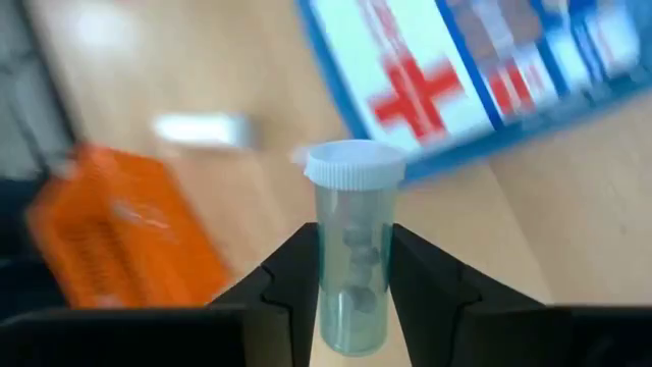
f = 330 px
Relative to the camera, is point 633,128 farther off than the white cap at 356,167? yes
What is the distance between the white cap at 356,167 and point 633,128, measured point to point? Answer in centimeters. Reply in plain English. Close to 16.4cm.
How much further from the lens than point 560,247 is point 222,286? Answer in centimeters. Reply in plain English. Depth difference is 9.0cm.
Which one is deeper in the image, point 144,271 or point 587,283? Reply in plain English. Point 144,271 lies farther out.
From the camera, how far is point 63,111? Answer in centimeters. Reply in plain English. 34.1cm from the camera.
